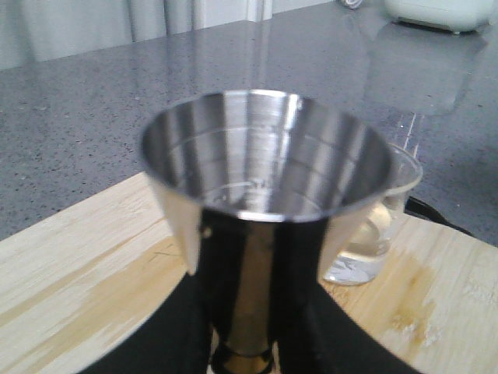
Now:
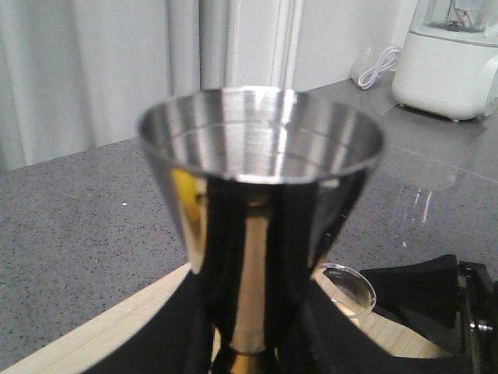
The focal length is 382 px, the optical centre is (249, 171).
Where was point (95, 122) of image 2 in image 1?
[31, 32]
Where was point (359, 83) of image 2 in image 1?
[347, 2]
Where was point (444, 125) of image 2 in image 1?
[444, 38]
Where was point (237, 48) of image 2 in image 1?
out of view
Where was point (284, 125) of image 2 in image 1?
moved
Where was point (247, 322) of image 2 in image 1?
moved
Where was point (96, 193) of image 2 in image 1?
[30, 106]
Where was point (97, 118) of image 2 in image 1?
[33, 27]
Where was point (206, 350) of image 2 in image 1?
on the gripper
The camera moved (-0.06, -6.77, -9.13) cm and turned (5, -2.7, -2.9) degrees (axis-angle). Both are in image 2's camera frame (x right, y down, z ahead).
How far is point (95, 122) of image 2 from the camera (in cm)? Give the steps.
Match in image 1: (31, 32)
Lens distortion: small
Without the rotation = (31, 32) rotated by (-5, 2.7, 2.9) degrees = (66, 62)
Parallax in y = 62 − 122 = -60 px
Pixels from centre = 62 − 171 = -109 px
Depth = (focal length × move down − pixels from centre × move ahead) / parallax = (382 × (-6.77) − (-109) × (-9.13)) / (-60) = (-2586.14 − 995.17) / (-60) = -3581.31 / (-60) = 59.7 cm
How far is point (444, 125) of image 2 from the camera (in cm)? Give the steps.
Match in image 1: (444, 38)
Lens distortion: small
Without the rotation = (444, 38) rotated by (-5, 2.7, 2.9) degrees = (468, 82)
Parallax in y = 82 − 125 = -43 px
Pixels from centre = 82 − 171 = -89 px
Depth = (focal length × move down − pixels from centre × move ahead) / parallax = (382 × (-6.77) − (-89) × (-9.13)) / (-43) = (-2586.14 − 812.57) / (-43) = -3398.71 / (-43) = 79.0 cm
